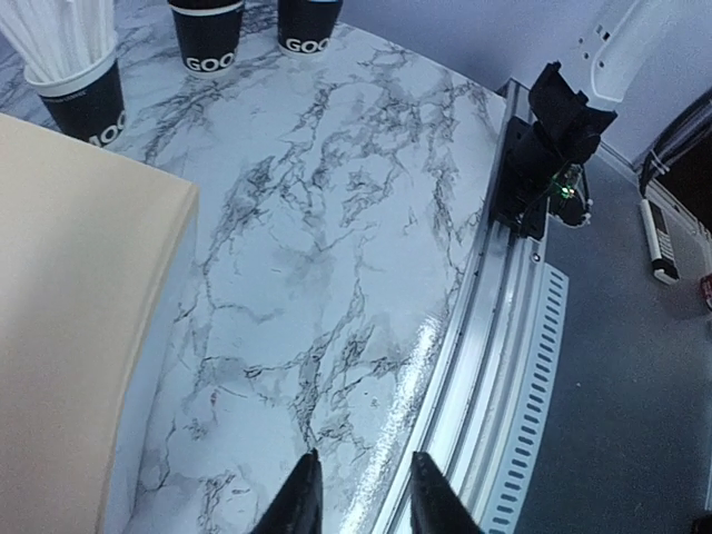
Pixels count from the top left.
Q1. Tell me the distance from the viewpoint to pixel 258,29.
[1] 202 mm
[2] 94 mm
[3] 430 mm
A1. 3

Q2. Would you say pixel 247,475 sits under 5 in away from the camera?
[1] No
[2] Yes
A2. 1

